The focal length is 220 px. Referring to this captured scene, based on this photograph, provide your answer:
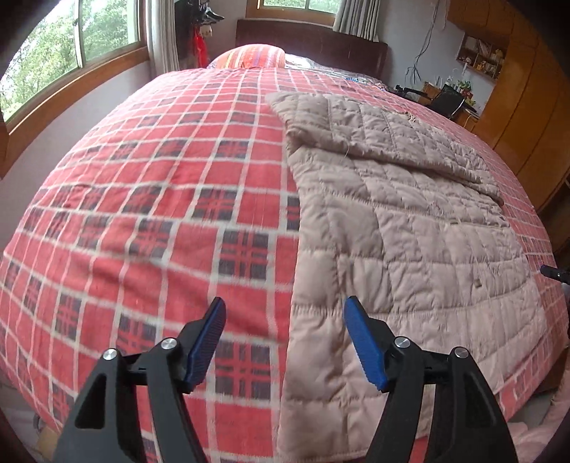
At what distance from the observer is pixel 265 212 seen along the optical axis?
0.682ft

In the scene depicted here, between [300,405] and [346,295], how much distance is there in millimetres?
90

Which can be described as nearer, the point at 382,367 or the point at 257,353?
the point at 382,367

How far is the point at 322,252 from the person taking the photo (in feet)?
0.58

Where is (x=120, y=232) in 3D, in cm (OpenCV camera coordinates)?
(-16.6, -1.1, 17.7)

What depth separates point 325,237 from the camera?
0.18 meters

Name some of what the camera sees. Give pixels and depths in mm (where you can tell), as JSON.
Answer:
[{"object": "dark headboard", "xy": [309, 36]}, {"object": "red plaid bedspread", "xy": [160, 199], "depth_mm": 204}, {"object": "beige quilted jacket", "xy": [410, 227], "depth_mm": 202}, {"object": "striped orange pillow", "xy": [253, 57], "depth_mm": 1002}]

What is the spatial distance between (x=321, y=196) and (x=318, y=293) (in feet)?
0.31

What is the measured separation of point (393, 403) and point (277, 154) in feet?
0.89

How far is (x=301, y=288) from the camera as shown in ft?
0.54

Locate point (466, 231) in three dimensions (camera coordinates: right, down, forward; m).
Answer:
(0.240, -0.016, 0.216)

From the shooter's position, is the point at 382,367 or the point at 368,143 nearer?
the point at 382,367

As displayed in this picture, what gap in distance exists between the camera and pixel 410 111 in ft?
1.61

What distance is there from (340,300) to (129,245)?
7.64 inches

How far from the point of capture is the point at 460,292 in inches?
6.69

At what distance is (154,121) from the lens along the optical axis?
301mm

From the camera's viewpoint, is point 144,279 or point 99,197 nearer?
point 144,279

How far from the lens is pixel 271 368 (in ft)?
0.45
